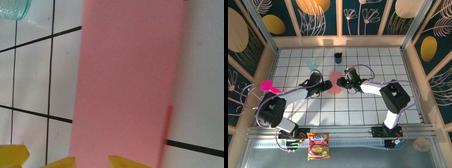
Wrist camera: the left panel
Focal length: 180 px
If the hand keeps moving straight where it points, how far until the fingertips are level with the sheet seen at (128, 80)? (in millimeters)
72 millimeters

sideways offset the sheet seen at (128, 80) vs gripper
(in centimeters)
right 3.2 centimeters

